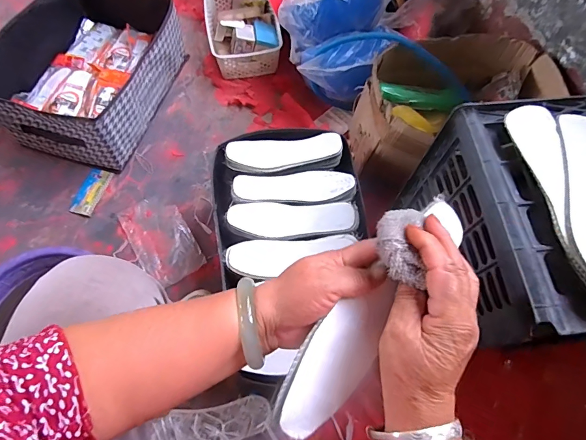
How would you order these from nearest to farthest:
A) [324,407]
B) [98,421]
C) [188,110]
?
[98,421] < [324,407] < [188,110]

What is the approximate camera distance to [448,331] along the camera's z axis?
0.252m

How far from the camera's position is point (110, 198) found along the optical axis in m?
0.905

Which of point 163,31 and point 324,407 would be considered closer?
point 324,407

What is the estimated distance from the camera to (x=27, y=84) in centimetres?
92.3

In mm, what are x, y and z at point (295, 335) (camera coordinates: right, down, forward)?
(2, 95, 311)

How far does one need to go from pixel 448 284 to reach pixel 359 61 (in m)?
0.768

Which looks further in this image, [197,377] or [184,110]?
[184,110]

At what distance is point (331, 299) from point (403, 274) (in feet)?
0.189

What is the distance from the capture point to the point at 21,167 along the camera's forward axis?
3.062 ft

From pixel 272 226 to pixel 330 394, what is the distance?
40.6 cm

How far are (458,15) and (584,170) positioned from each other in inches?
30.34

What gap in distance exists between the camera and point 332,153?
772 millimetres

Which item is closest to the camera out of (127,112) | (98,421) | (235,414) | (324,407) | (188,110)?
(98,421)

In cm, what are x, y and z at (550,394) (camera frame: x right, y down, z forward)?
(50.5, 34.2, 74.1)

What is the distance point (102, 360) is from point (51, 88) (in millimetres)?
951

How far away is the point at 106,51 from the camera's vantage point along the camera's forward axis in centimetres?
102.8

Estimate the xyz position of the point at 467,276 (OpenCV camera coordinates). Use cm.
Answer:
(13.2, 4.2, 28.5)

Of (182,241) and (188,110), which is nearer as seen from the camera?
(182,241)

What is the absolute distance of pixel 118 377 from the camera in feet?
0.884

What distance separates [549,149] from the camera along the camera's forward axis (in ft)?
1.402

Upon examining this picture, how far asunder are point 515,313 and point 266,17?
1.028 m

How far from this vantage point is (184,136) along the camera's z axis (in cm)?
99.1
